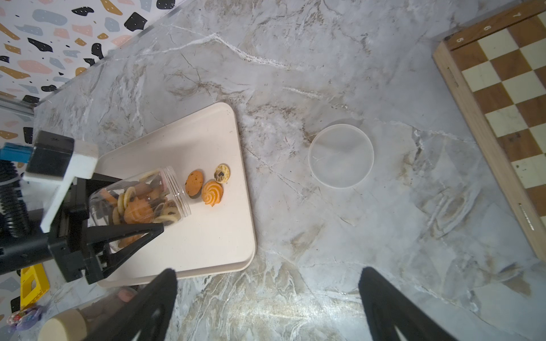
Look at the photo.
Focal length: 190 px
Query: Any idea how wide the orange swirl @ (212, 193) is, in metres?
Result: ~0.035 m.
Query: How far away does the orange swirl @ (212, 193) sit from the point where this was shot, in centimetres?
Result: ~32.0 cm.
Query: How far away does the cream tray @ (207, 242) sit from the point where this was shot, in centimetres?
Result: ~32.6 cm.
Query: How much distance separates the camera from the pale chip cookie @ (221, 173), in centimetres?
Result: ~33.1 cm.
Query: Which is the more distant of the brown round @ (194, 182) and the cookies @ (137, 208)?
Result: The brown round.
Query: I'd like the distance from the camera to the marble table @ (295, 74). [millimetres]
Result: ~314 mm.
